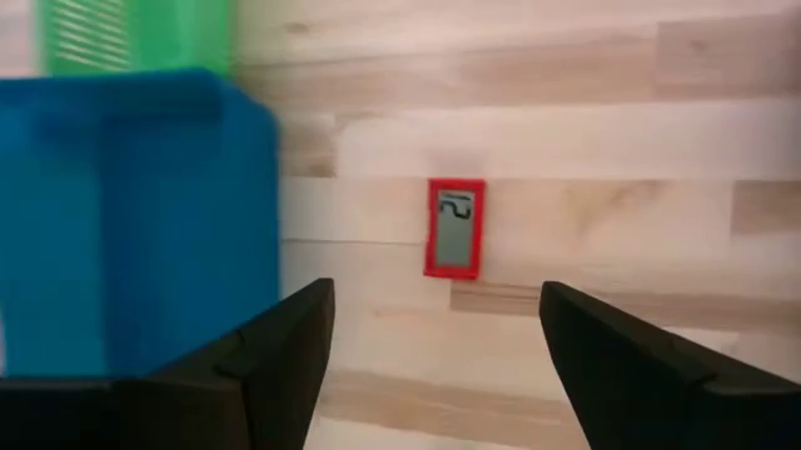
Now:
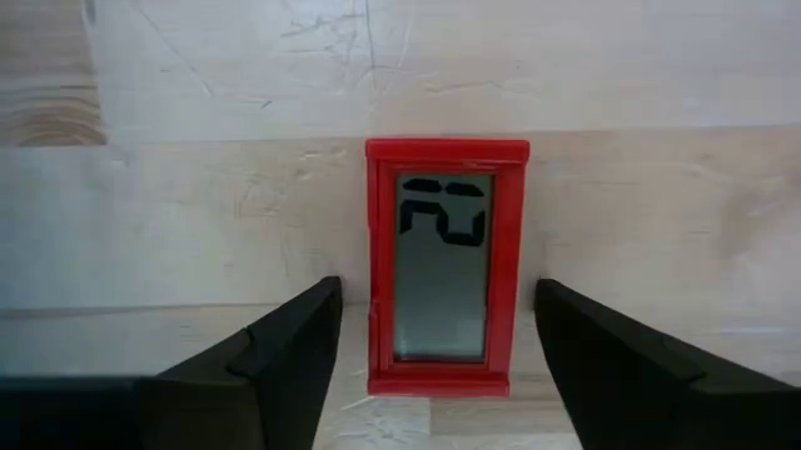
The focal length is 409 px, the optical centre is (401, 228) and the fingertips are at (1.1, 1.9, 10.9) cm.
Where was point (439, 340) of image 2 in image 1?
[453, 258]
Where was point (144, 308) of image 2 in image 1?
[352, 241]
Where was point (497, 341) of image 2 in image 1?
[474, 260]
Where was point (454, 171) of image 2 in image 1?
[459, 190]
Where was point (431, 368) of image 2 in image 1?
[449, 268]
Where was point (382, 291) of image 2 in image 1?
[433, 236]
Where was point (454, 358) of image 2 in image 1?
[462, 268]
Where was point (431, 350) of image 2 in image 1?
[450, 263]
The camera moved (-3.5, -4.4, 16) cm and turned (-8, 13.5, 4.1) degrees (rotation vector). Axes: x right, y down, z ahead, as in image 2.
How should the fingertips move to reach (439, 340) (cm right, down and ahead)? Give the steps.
Same point in image 1: (453, 258)
Lens distortion: small
With the camera's turn undone = (453, 258) rotated by (8, -13.5, -4.1) degrees = (356, 200)
Parallax in y = 200 - 340 = -140 px
Pixels from centre = 200 - 228 = -28 px
Depth = (focal length × move down - pixels from centre × move ahead) / parallax = (409 × (-4.4) - (-28) × 16) / (-140) = (-1799.6 - (-448)) / (-140) = -1351.6 / (-140) = 9.7 cm
Right of the camera = (x - centre x) × depth / focal length = (439 - 401) × 9.7 / 409 = 0.9 cm
Down from the camera = (y - centre y) × depth / focal length = (340 - 228) × 9.7 / 409 = 2.7 cm
Offset = (right, down, depth) - fingertips = (0.9, 2.7, 9.7) - (1.1, 1.9, 10.9) = (-0.2, 0.8, -1.2) cm
Between the fingers? yes
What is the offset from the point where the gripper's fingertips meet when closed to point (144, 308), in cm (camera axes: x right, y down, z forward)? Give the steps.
Same point in image 1: (352, 241)
Lens distortion: small
With the camera's turn undone = (352, 241) rotated by (8, -13.5, -4.1) degrees = (248, 190)
Parallax in y = 190 - 308 = -118 px
Pixels from centre = 190 - 228 = -38 px
Depth = (focal length × move down - pixels from centre × move ahead) / parallax = (409 × (-4.4) - (-38) × 16) / (-118) = (-1799.6 - (-608)) / (-118) = -1191.6 / (-118) = 10.1 cm
Right of the camera = (x - centre x) × depth / focal length = (144 - 401) × 10.1 / 409 = -6.3 cm
Down from the camera = (y - centre y) × depth / focal length = (308 - 228) × 10.1 / 409 = 2.0 cm
Offset = (right, down, depth) - fingertips = (-6.3, 2.0, 10.1) - (1.1, 1.9, 10.9) = (-7.4, 0.1, -0.8) cm
Between the fingers? no
